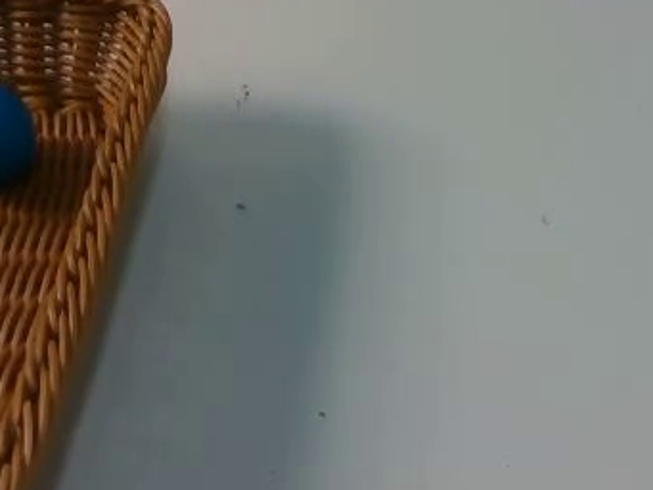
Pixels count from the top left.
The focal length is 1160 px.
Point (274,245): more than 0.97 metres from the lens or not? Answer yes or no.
No

